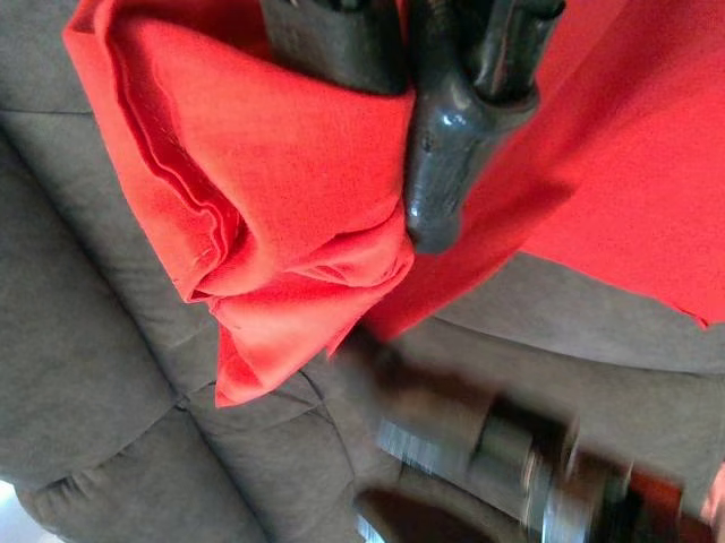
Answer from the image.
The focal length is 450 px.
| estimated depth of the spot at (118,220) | 49.7 centimetres |
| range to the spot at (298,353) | 12.9 centimetres |
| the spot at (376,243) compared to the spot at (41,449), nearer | The spot at (376,243) |
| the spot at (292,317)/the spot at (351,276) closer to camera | The spot at (351,276) |
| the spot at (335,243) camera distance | 7.3 centimetres |
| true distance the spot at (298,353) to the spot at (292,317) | 2.9 centimetres |
